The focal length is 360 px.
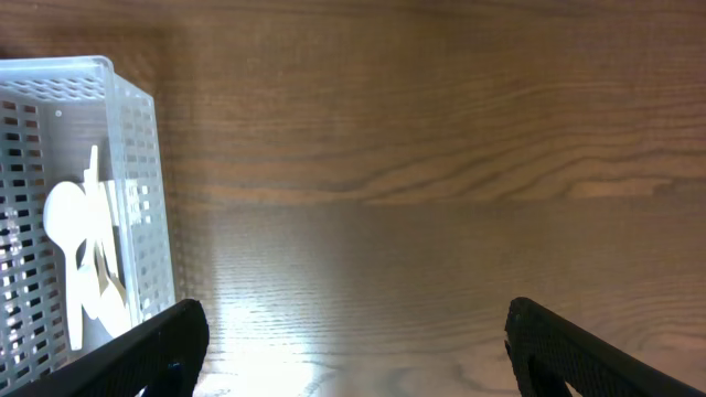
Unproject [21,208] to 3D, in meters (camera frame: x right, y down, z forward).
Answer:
(-0.291, 0.011, 0.315)

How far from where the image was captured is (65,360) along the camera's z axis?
0.36 metres

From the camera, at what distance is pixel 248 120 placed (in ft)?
1.18

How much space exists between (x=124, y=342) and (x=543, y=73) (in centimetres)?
42.6

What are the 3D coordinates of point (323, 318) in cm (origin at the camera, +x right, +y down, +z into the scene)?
(-2.7, 12.9, 37.9)

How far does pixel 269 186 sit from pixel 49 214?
0.21 meters

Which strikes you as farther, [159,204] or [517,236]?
[517,236]

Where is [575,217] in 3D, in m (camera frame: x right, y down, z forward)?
(0.248, 0.023, 0.390)

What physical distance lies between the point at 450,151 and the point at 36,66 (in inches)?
14.03

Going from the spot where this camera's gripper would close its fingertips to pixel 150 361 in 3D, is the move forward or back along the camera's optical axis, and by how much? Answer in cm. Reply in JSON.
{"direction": "back", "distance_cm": 2.4}

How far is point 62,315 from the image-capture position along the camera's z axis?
353 millimetres

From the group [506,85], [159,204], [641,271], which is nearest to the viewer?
[159,204]

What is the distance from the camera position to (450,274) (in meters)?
0.39

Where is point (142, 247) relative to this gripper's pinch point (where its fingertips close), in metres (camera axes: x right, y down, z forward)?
(-0.174, 0.008, 0.206)

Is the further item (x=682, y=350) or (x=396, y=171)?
(x=682, y=350)

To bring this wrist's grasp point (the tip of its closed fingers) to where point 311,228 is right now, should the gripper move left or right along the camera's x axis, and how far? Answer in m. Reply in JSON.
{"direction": "left", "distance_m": 0.039}

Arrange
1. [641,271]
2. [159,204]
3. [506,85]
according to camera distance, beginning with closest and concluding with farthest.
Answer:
[159,204]
[506,85]
[641,271]

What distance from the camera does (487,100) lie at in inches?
14.72

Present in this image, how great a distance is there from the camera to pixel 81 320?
0.35m

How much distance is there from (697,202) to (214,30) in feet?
1.81

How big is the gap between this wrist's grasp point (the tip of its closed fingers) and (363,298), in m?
0.29

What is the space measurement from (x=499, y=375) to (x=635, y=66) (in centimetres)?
36.9

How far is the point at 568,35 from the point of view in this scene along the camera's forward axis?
14.76 inches

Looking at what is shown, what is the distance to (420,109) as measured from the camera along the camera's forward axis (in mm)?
370

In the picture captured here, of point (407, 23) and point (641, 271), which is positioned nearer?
point (407, 23)

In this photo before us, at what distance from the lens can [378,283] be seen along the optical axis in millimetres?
381

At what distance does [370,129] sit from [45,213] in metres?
0.32
